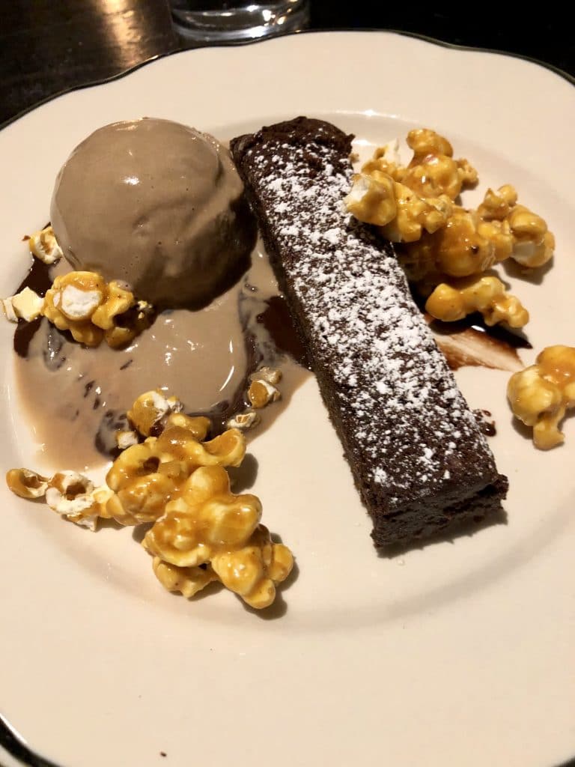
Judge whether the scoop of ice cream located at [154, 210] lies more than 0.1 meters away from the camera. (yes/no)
yes
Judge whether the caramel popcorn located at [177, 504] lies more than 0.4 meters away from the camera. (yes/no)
no
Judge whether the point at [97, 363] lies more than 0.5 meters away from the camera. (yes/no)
no
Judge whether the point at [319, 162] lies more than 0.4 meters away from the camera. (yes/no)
no
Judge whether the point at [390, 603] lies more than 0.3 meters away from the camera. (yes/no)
no
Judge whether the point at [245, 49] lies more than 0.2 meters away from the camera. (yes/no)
yes
